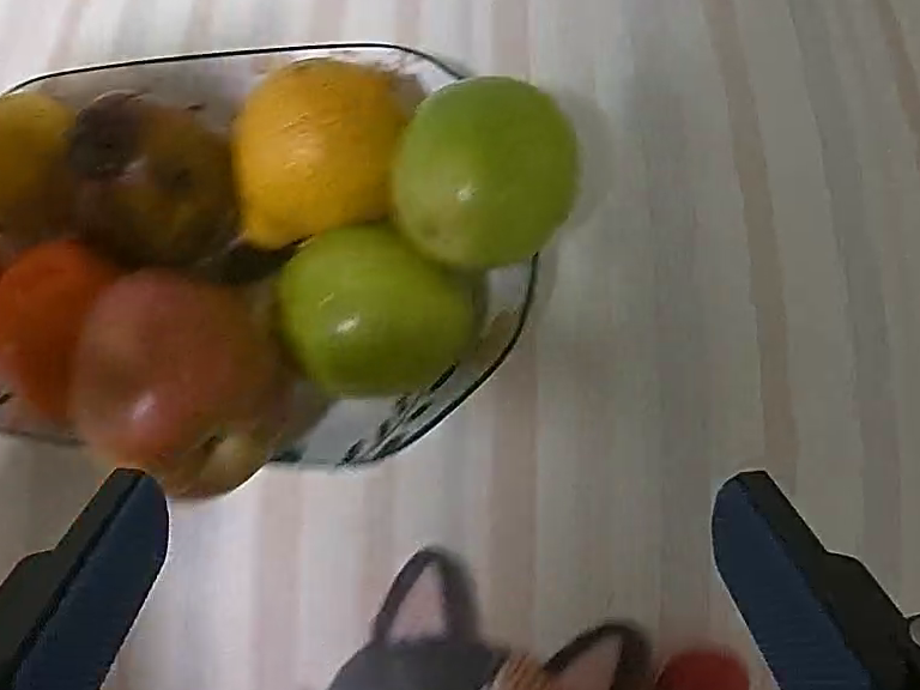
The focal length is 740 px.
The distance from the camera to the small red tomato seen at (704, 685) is 7.6 in.
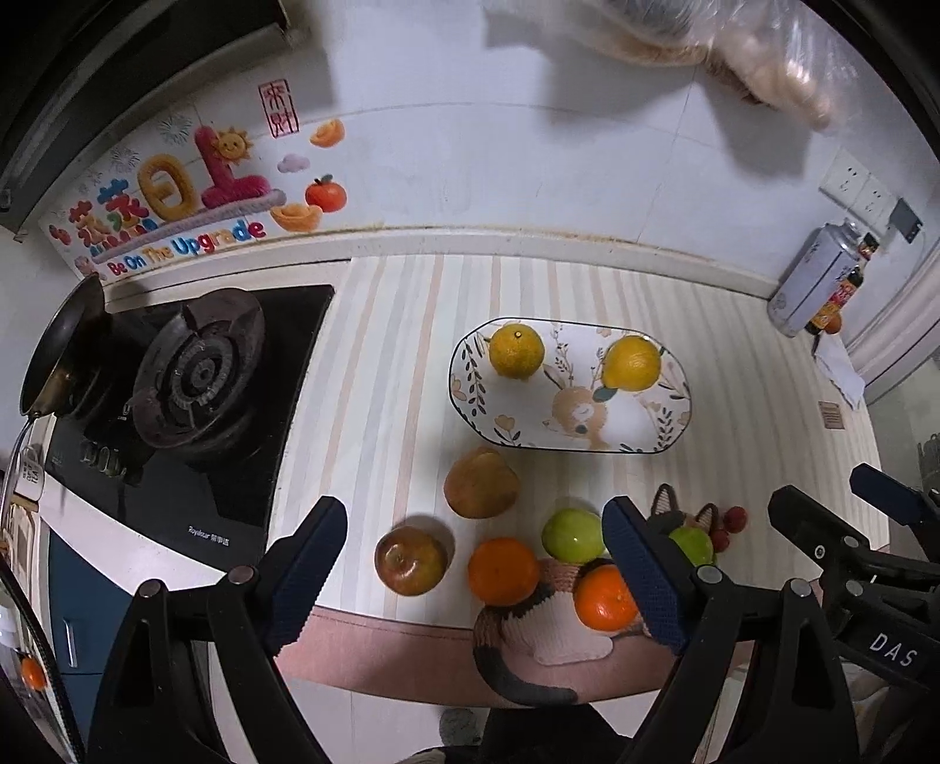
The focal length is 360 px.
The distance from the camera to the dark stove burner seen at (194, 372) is 15.5 in.
